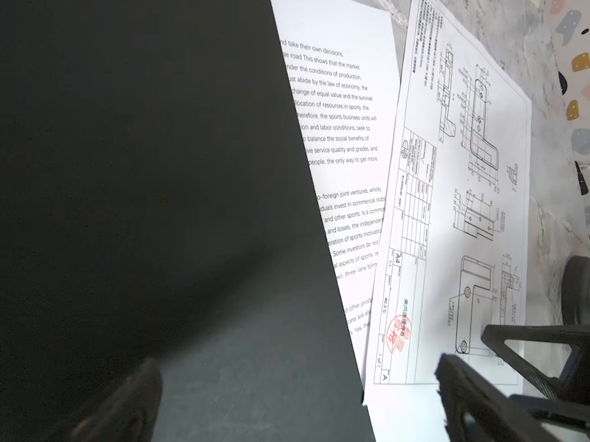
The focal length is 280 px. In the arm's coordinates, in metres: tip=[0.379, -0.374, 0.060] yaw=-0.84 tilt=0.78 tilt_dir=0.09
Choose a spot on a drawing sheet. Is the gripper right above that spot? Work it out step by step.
Drawing sheet: at (451, 270)
Going straight down, the gripper lands at: (250, 344)
Gap right in the image ≈ 0.164 m
Gap up in the image ≈ 0.027 m
Image right, in the arm's axes = (cos(yaw), sin(yaw)) = (cos(-0.84), sin(-0.84)) = (0.667, -0.745)
Image up, in the arm's axes = (-sin(yaw), cos(yaw)) = (0.745, 0.667)
Move = gap right × image right + gap up × image up = 0.164 × (0.667, -0.745) + 0.027 × (0.745, 0.667) = (0.130, -0.104) m
Target = tip + move = (0.379, -0.374) + (0.130, -0.104) = (0.509, -0.478) m
Distance to move = √(0.130² + (-0.104)²) = 0.166 m
Lined up (within 0.02 m)? 0.166 ≥ 0.02, so no
